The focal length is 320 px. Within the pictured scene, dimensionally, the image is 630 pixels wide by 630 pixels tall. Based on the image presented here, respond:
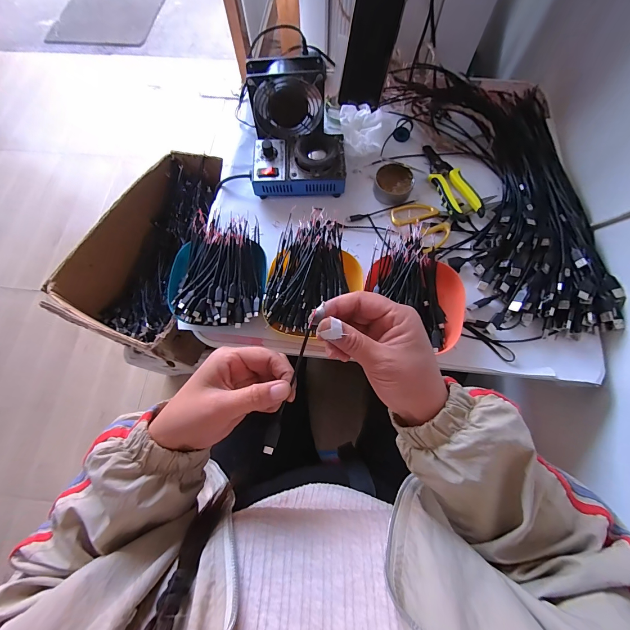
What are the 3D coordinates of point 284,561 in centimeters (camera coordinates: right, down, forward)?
(-2.4, 18.9, 24.2)

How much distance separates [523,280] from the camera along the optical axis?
0.448 metres

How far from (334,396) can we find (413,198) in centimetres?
56.1

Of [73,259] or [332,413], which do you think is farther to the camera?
[332,413]

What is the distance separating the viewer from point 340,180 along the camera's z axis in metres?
0.504

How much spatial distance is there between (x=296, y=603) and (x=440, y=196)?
541 millimetres

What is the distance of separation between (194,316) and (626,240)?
58.5 cm

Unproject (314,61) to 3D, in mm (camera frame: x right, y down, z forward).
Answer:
(0, -396, 493)

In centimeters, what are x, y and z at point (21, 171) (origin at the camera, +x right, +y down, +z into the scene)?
(-109.6, -53.4, 117.9)

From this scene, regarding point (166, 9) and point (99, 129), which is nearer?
point (99, 129)

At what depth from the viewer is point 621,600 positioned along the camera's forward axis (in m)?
0.223

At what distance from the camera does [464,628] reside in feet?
0.620

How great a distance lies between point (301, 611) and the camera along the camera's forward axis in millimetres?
209

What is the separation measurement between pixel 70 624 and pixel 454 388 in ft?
1.040

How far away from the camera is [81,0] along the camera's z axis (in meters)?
1.537

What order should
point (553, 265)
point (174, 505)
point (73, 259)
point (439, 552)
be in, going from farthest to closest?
point (73, 259) > point (553, 265) > point (174, 505) > point (439, 552)

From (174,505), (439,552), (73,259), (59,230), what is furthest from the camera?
(59,230)

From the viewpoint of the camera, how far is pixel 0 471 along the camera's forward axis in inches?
33.96

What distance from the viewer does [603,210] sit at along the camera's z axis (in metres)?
0.457

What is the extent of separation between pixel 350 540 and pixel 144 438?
7.50 inches

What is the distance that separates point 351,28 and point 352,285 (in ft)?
1.363

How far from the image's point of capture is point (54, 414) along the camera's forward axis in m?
0.904
